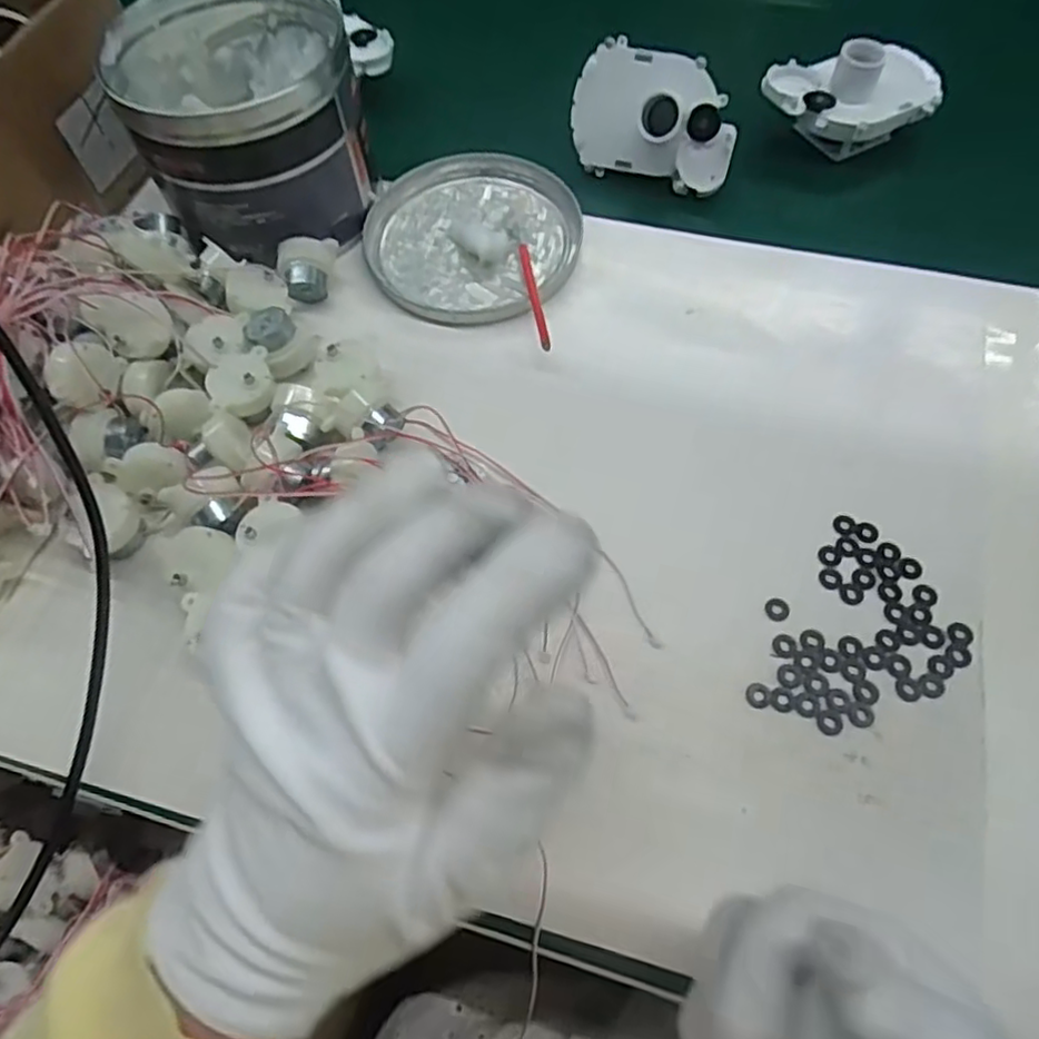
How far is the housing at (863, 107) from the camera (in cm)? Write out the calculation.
Edge pixels: (788, 117), (936, 69)
Physical span ≈ 9.8 cm
Apparent span = √((936 - 788)² + (117 - 69)²) = 156 px
Focal length ≈ 710 px
Distance from the camera = focal length × physical span / apparent span = 710 × 9.8 / 156 = 44.6 cm
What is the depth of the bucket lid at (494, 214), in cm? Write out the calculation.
Edge pixels: (362, 239), (582, 239)
Physical span ≈ 13.4 cm
Apparent span = 582 - 362 = 220 px
Distance from the camera = focal length × physical span / apparent span = 710 × 13.4 / 220 = 43.2 cm
